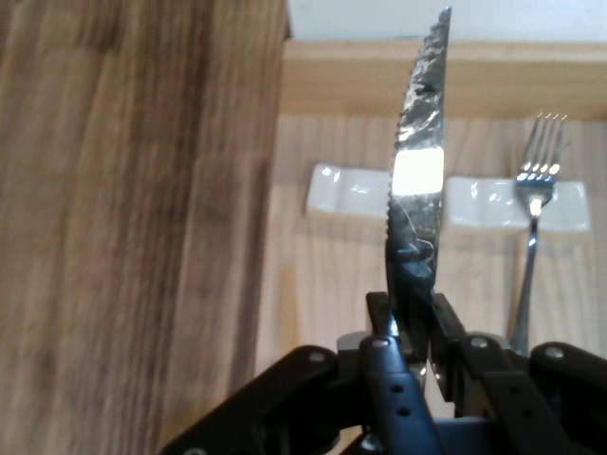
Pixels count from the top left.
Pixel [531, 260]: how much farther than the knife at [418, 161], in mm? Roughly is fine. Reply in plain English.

It's 289mm farther away.

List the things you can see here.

A knife, a fork, two glossy white rests, a light wooden tray, a brown wooden surface and a black gripper.

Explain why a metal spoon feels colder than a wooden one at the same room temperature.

Metal conducts heat away from your hand faster than wood does.

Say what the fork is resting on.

The fork is resting on a glossy white rest in the light wooden tray.

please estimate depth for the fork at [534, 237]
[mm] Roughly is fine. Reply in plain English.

I'd estimate 441mm.

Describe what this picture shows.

A black robotic gripper holds a shiny serrated knife upright above a light wooden tray, where a metal fork leans on a glossy white rest, beside a darker brown wooden surface.

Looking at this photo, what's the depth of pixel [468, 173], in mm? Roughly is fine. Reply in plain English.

I'd estimate 470mm.

